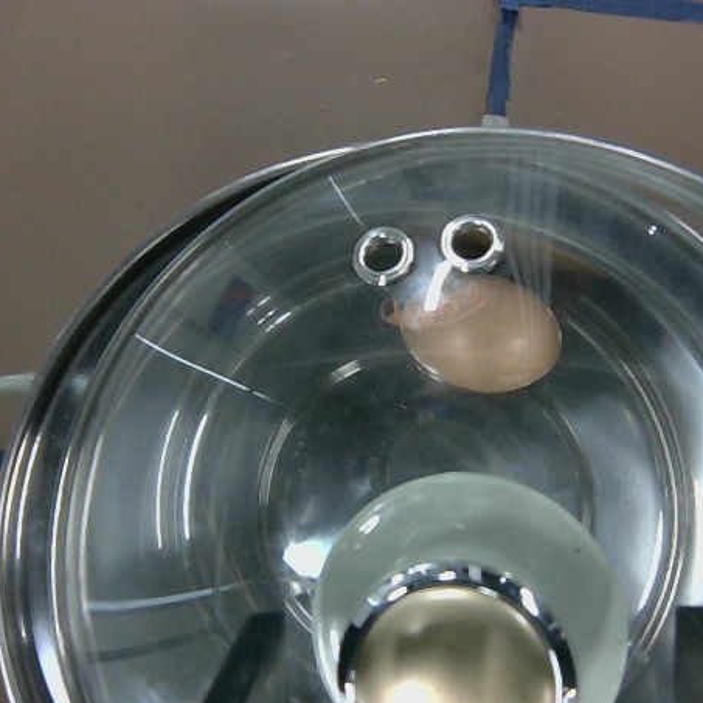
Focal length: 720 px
Q1. In image space from the wrist cam, does the gripper go up or down toward the small brown oval egg at (486,337)?
A1. up

Q2. The small brown oval egg at (486,337) sideways from the fingers: how far?
A2. right 10 millimetres

Q3. Tell me whether the jaws would still fall short of the small brown oval egg at (486,337) once pushed 200 millimetres along their axis. (Y/N)
A3. N

